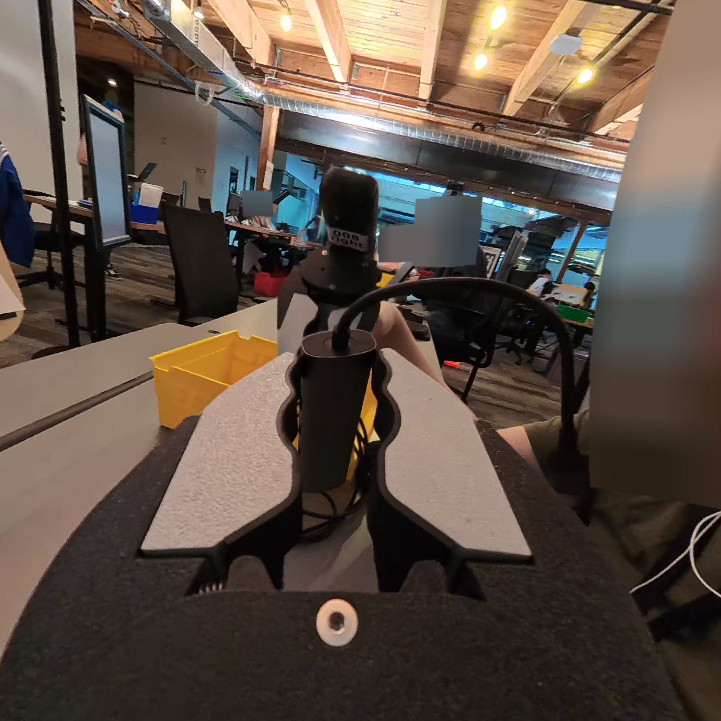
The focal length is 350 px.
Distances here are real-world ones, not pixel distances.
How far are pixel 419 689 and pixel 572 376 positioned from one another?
0.135m

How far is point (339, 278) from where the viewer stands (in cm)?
32.4

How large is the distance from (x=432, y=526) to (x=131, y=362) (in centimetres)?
71.9

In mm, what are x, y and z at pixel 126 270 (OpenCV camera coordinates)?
(-3055, -1160, 4399)

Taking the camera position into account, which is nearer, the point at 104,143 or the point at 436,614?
the point at 436,614

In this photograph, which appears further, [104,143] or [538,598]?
[104,143]

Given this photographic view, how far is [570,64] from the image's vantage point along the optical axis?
4.489 metres

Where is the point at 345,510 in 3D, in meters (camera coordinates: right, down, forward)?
(-0.021, 0.181, 0.408)

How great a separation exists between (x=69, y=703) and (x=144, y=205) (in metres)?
2.683

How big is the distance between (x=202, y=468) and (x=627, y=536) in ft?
1.451

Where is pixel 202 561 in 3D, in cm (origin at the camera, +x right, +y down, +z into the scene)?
(-2.8, 3.5, 5.7)

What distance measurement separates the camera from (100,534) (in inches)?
2.35

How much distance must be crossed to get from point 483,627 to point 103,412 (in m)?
0.567

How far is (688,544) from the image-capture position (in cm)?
31.0

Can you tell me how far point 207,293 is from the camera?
4.832 ft

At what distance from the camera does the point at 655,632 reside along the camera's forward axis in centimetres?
29.2

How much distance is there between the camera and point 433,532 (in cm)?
6.5

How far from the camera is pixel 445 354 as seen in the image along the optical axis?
2.353 metres

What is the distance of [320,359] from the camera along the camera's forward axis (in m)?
0.127

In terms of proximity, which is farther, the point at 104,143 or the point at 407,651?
the point at 104,143

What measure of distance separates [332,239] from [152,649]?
1.062ft
